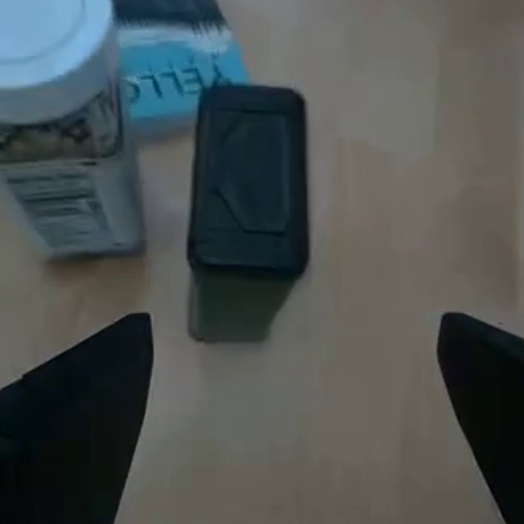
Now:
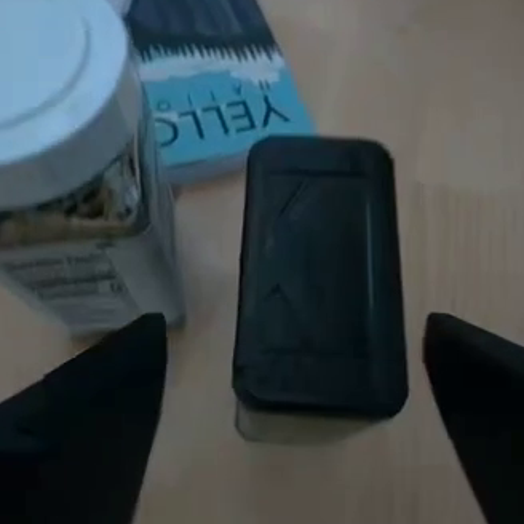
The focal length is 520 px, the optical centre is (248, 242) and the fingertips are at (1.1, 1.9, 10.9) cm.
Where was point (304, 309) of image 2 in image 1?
[237, 205]
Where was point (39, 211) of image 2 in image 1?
[40, 132]
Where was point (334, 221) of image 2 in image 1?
[261, 145]
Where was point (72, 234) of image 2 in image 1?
[64, 152]
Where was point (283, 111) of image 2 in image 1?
[229, 76]
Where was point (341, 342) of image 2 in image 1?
[263, 226]
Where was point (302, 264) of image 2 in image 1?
[237, 174]
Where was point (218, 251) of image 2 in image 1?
[170, 196]
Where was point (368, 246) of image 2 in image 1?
[284, 163]
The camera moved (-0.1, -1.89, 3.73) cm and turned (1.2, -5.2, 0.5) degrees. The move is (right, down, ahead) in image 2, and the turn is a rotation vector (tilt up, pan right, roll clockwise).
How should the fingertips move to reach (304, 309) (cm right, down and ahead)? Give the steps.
In image 1: (237, 205)
Lens distortion: small
Corrected for the turn = (237, 205) rotated by (-1.2, 5.2, -0.5) degrees = (284, 216)
Disparity in y = 216 − 309 = -93 px
Pixels from centre = 216 − 242 = -26 px
Depth = (focal length × move down − pixels from centre × move ahead) / disparity = (520 × (-1.89) − (-26) × 3.73) / (-93) = (-982.8 − (-96.98)) / (-93) = -885.82 / (-93) = 9.5 cm
Right of the camera = (x − centre x) × depth / focal length = (304 − 248) × 9.5 / 520 = 1.0 cm
Down from the camera = (y − centre y) × depth / focal length = (309 − 242) × 9.5 / 520 = 1.2 cm
From the fingertips = (right, down, depth) − fingertips = (1.0, 1.2, 9.5) − (1.1, 1.9, 10.9) = (-0.1, -0.7, -1.4) cm
Would the fingertips close on that exact spot? maybe
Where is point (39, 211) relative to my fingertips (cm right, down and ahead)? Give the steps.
In image 1: (40, 132)
Lens distortion: small
Corrected for the turn = (40, 132) rotated by (-1.2, 5.2, -0.5) degrees = (93, 148)
Disparity in y = 148 − 211 = -63 px
Pixels from centre = 148 − 242 = -94 px
Depth = (focal length × move down − pixels from centre × move ahead) / disparity = (520 × (-1.89) − (-94) × 3.73) / (-63) = (-982.8 − (-350.62)) / (-63) = -632.18 / (-63) = 10.0 cm
Right of the camera = (x − centre x) × depth / focal length = (39 − 248) × 10.0 / 520 = -4.0 cm
Down from the camera = (y − centre y) × depth / focal length = (211 − 242) × 10.0 / 520 = -0.6 cm
From the fingertips = (right, down, depth) − fingertips = (-4.0, -0.6, 10.0) − (1.1, 1.9, 10.9) = (-5.1, -2.5, -0.9) cm
Would the fingertips close on that exact spot? no
